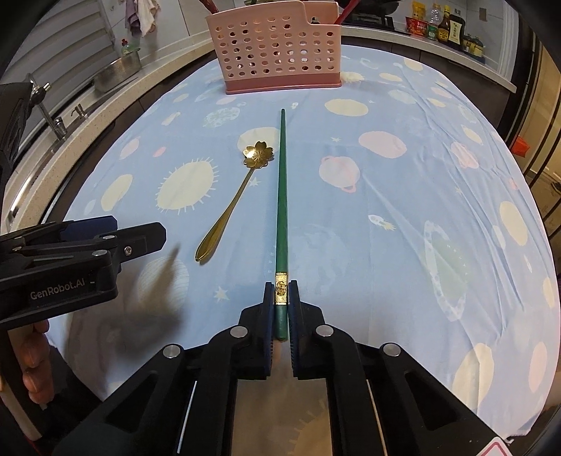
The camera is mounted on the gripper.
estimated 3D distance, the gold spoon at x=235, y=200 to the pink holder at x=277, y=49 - 237 millimetres
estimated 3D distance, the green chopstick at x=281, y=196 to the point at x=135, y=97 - 520 millimetres
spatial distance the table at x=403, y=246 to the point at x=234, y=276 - 114 millimetres
